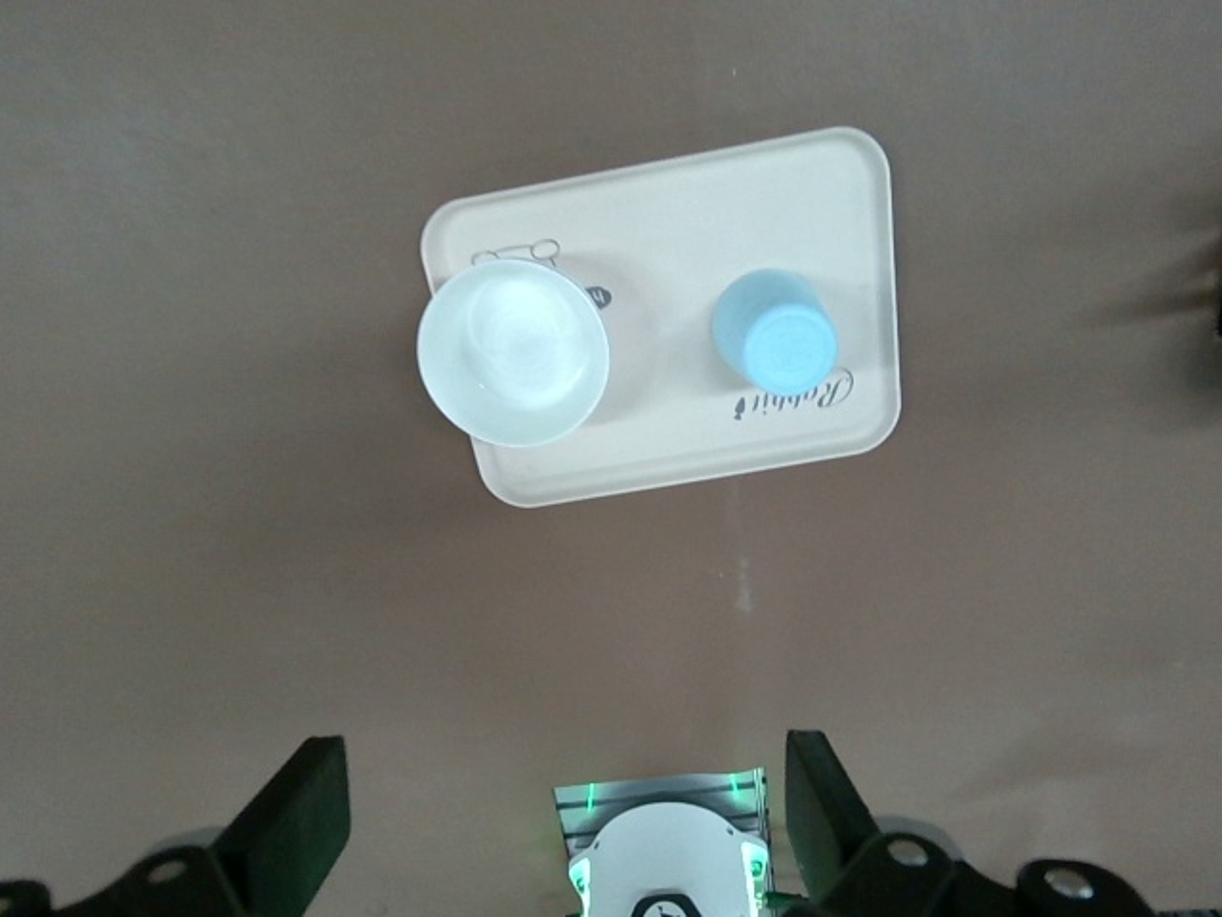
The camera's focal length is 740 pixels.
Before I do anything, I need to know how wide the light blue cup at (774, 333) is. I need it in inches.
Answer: Approximately 2.7 in.
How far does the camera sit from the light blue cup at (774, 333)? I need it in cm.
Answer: Approximately 42.6 cm.
